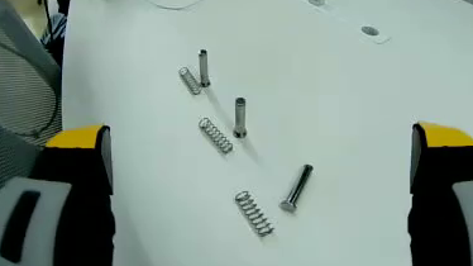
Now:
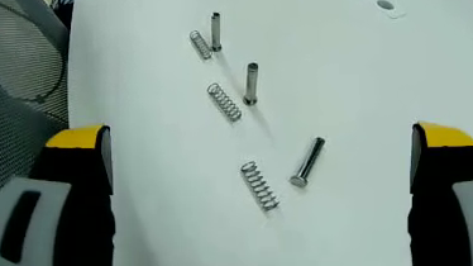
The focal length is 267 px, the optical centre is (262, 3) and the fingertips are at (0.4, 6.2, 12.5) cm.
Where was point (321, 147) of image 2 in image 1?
[309, 173]
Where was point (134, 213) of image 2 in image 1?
[135, 241]
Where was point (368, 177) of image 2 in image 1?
[357, 198]
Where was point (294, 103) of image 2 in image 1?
[282, 133]
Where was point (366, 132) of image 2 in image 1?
[353, 156]
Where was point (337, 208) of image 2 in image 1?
[328, 229]
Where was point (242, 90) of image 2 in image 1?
[231, 124]
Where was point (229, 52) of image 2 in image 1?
[217, 88]
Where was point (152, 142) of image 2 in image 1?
[148, 175]
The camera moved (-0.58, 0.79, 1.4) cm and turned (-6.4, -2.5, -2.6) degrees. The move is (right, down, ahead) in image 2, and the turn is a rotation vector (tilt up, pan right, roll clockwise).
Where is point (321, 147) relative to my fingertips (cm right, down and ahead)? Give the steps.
In image 1: (309, 173)
Lens distortion: too large to triangulate
Depth ≈ 24.4 cm
Right of the camera ≈ 6.1 cm
Down from the camera ≈ 14.9 cm
Offset = (right, down, depth) - fingertips = (6.1, 14.9, 24.4) - (0.4, 6.2, 12.5) = (5.7, 8.7, 11.9) cm
Is that point where the fingertips would close? no
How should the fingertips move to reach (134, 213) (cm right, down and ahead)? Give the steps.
In image 1: (135, 241)
Lens distortion: too large to triangulate
Depth ≈ 16.2 cm
Right of the camera ≈ -11.4 cm
Down from the camera ≈ 18.6 cm
Offset = (right, down, depth) - fingertips = (-11.4, 18.6, 16.2) - (0.4, 6.2, 12.5) = (-11.8, 12.4, 3.7) cm
Is that point where the fingertips would close? no
